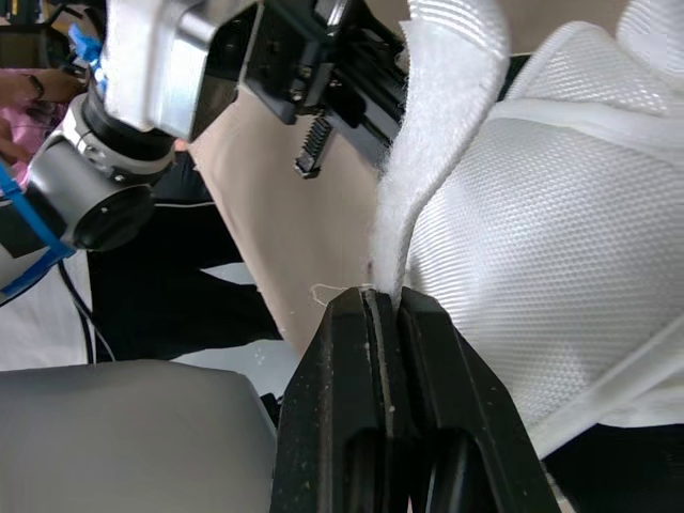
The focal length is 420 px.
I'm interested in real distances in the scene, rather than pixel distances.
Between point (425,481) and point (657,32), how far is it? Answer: That's roughly 5 inches.
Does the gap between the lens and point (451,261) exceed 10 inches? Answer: No.
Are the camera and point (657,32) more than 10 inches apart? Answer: No.
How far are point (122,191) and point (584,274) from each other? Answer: Best guess: 10 inches.
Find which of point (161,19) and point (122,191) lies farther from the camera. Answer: Point (122,191), I'd say.
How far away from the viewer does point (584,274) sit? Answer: Approximately 4 inches.
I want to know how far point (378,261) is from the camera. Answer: I'd estimate 3 inches.
